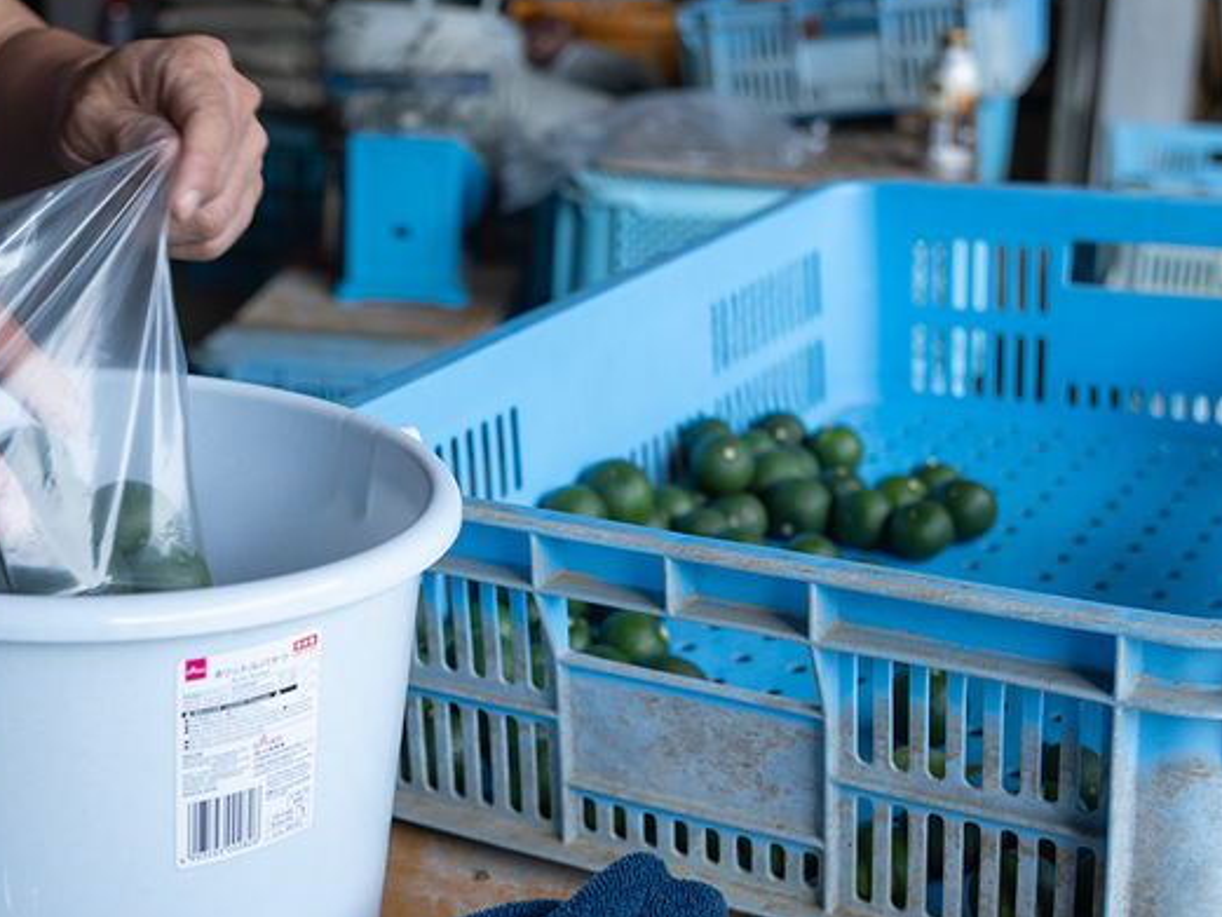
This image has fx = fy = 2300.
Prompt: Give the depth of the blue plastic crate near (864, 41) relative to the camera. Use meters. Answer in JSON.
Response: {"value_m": 2.808}

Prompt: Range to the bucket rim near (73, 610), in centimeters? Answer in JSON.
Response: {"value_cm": 77.2}

